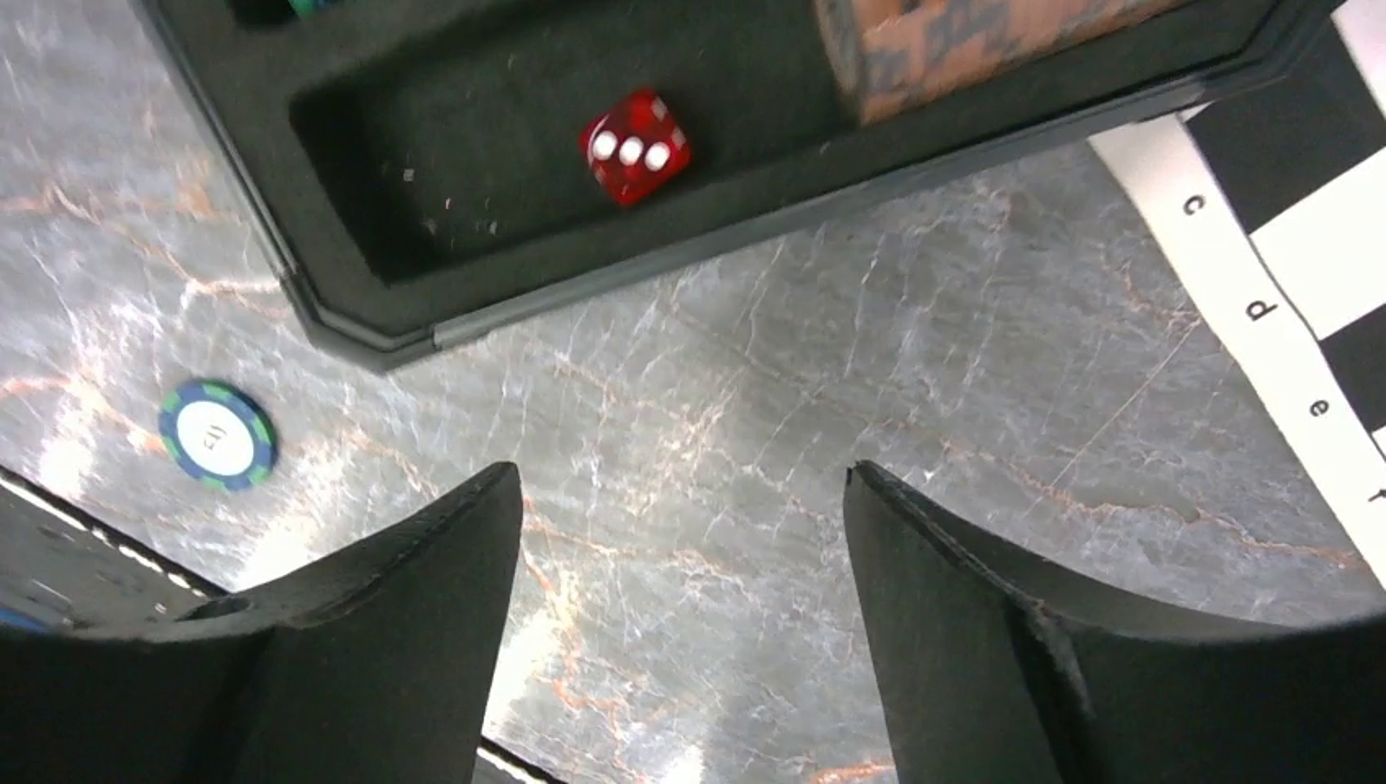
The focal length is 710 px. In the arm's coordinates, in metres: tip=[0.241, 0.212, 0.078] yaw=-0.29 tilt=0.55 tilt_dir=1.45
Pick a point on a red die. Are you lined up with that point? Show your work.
Red die: pixel (634, 147)
Spot straight below the gripper: (707, 373)
Gap right in the image ≈ -0.010 m
Gap up in the image ≈ 0.065 m
Image right, in the arm's axes = (cos(yaw), sin(yaw)) = (cos(-0.29), sin(-0.29)) = (0.958, -0.286)
Image up, in the arm's axes = (-sin(yaw), cos(yaw)) = (0.286, 0.958)
Move = gap right * image right + gap up * image up = -0.010 * (0.958, -0.286) + 0.065 * (0.286, 0.958) = (0.009, 0.065) m
Target = tip + move = (0.241, 0.212) + (0.009, 0.065) = (0.250, 0.277) m
Length of the move = sqrt(0.009^2 + 0.065^2) = 0.066 m
Lined up (within 0.02 m)? 0.066 >= 0.02, so no
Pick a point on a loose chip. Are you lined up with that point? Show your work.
Loose chip: pixel (218, 435)
Spot straight below the gripper: (707, 373)
Gap right in the image ≈ -0.165 m
Gap up in the image ≈ -0.027 m
Image right, in the arm's axes = (cos(yaw), sin(yaw)) = (cos(-0.29), sin(-0.29)) = (0.958, -0.286)
Image up, in the arm's axes = (-sin(yaw), cos(yaw)) = (0.286, 0.958)
Move = gap right * image right + gap up * image up = -0.165 * (0.958, -0.286) + (-0.027) * (0.286, 0.958) = (-0.166, 0.021) m
Target = tip + move = (0.241, 0.212) + (-0.166, 0.021) = (0.075, 0.233) m
Length of the move = sqrt((-0.166)^2 + 0.021^2) = 0.167 m
Lined up (within 0.02 m)? 0.167 >= 0.02, so no
